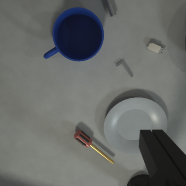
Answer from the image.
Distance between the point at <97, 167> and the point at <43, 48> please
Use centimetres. 33.5 cm.
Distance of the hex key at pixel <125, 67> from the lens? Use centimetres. 39.4 cm.
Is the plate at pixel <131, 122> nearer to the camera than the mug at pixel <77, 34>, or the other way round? The mug.
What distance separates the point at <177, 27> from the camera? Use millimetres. 374 mm.
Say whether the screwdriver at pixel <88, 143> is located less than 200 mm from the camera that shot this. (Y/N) N.
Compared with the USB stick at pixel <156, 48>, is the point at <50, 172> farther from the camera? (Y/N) Y.
